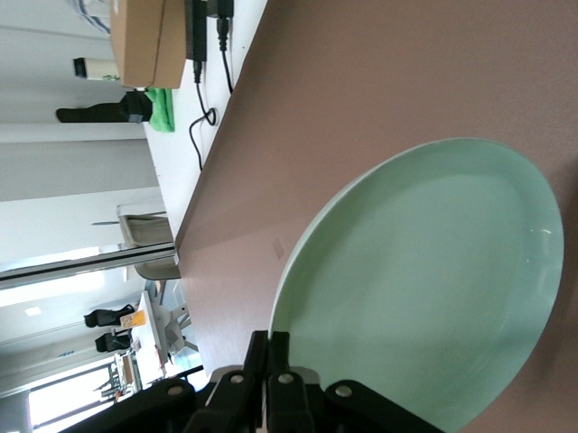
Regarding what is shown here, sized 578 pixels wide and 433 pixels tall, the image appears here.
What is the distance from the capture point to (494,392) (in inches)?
7.97

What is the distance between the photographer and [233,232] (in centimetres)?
70.0

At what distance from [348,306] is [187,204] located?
84.9 cm

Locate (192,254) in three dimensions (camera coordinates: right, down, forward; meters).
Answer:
(-0.281, 0.098, 0.993)

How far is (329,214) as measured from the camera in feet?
0.48

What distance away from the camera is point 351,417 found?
100mm

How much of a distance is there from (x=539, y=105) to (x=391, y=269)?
0.15 m

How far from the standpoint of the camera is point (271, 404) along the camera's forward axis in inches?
3.90

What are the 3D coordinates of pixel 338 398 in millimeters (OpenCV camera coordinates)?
(14, 54, 105)

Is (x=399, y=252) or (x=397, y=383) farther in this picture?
(x=397, y=383)

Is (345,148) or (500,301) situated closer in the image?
(500,301)

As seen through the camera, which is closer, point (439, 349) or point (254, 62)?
point (439, 349)

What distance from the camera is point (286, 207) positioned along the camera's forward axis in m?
0.51

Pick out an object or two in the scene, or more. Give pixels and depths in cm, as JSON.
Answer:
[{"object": "green plate", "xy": [424, 279], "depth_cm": 18.6}]

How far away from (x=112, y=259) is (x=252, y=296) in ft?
2.12

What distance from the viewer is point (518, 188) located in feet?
0.57

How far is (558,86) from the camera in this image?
0.21 meters

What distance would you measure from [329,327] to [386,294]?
3.5 centimetres
